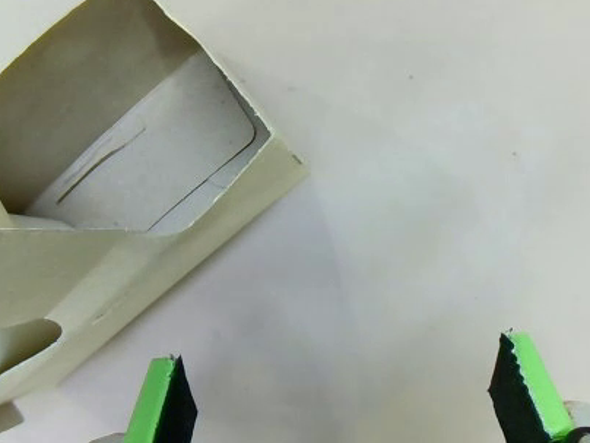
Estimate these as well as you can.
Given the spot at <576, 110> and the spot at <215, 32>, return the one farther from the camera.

It would be the spot at <215, 32>.

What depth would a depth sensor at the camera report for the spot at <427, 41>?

238 millimetres from the camera.

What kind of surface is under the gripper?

A plain, pale, flat surface

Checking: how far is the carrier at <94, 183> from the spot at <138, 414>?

Just about 180 millimetres.

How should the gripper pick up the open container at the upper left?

Pinch one thin wall gently

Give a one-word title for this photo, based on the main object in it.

Box

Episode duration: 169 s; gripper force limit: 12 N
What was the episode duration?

The episode lasted 169 s.

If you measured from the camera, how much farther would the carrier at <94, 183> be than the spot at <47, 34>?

Depth difference is 86 millimetres.

